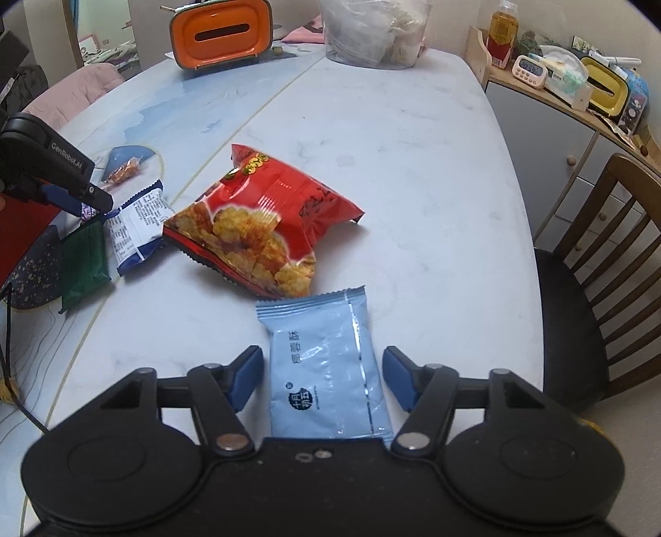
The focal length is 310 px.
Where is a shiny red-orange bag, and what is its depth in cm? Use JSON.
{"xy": [255, 226], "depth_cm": 14.9}
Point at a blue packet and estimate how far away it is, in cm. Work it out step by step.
Location: (326, 392)
Endpoints: (271, 379), (376, 364)
Apparent span = √((376 − 271)² + (379 − 364)²) = 106 px
Actual span ≈ 5.2 cm
Distance = focal length × actual span ÷ apparent span = 310 × 5.2 ÷ 106 = 15.2 cm
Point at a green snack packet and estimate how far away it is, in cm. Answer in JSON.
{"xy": [83, 248], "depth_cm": 19.1}
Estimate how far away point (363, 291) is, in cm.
16.8
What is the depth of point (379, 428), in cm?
13.5
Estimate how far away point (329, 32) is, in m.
0.436
